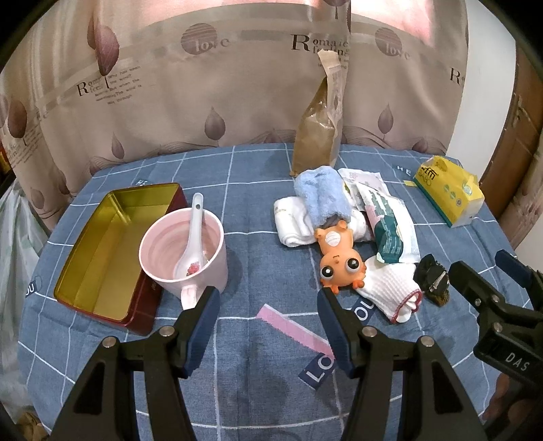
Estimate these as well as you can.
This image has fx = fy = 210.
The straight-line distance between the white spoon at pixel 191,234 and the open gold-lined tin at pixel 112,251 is 19 cm.
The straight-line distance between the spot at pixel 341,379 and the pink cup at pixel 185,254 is 23 cm.
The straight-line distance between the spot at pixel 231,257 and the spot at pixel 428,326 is 28 cm.
